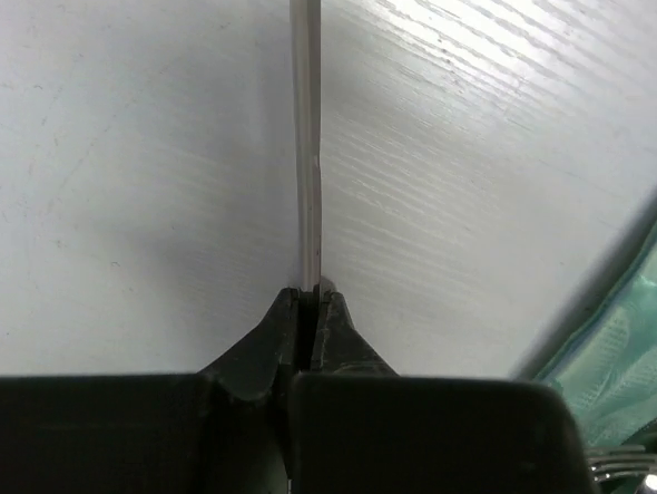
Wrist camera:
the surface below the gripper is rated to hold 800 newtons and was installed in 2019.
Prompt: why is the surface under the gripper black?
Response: it isn't black, it's whitish

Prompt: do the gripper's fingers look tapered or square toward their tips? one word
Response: tapered

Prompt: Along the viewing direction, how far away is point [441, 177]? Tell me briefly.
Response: It's roughly 13.2 centimeters from the lens.

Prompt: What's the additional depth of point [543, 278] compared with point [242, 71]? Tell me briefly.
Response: Point [543, 278] sits 2.7 centimeters further back.

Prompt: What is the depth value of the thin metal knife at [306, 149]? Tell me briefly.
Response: Roughly 12.8 centimeters from the viewpoint.

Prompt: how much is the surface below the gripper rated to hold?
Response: 800 newtons

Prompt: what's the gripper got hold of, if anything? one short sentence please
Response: it's holding a thin, shiny strip that looks like metal.

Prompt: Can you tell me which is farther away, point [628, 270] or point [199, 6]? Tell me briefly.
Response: Point [628, 270].

